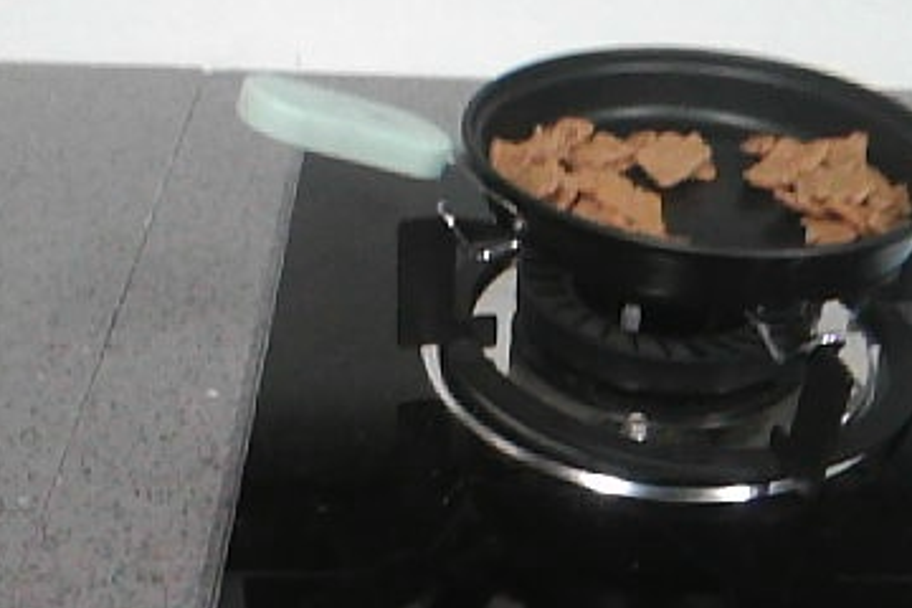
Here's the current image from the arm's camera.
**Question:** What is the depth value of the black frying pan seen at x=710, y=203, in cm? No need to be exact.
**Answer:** Depth: 42 cm.

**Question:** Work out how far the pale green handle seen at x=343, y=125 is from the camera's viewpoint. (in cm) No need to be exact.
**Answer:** Depth: 35 cm.

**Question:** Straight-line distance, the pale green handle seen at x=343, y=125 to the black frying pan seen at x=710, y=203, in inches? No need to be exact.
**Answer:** Best guess: 5 in.

